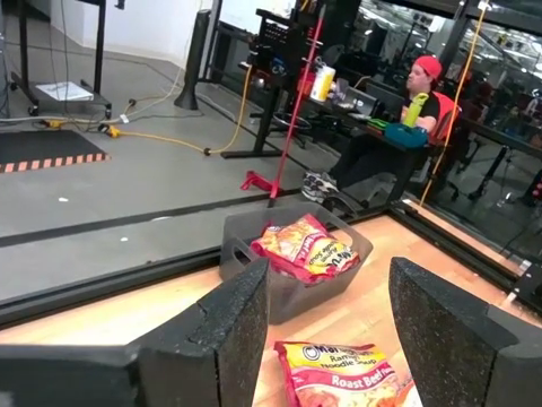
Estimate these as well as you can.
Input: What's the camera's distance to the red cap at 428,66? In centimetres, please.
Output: About 244.8 centimetres.
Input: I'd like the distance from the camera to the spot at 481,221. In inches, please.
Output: About 122.9 inches.
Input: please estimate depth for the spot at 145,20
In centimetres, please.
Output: About 407.6 centimetres.
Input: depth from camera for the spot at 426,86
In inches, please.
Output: About 96.7 inches.
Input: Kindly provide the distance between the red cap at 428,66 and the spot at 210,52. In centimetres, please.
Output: About 248.7 centimetres.
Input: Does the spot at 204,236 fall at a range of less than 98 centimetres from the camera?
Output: No.
